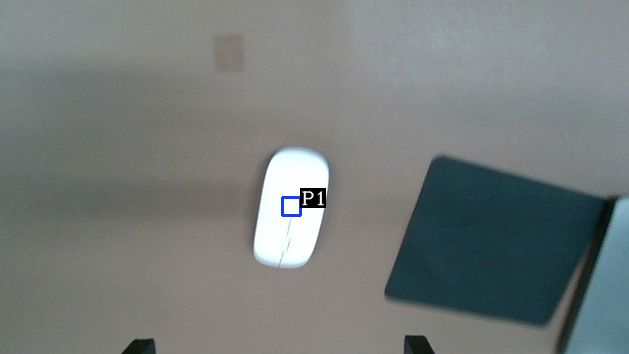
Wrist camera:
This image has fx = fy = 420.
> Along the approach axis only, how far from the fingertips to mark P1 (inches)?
8.9 inches
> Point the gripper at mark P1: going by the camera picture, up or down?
up
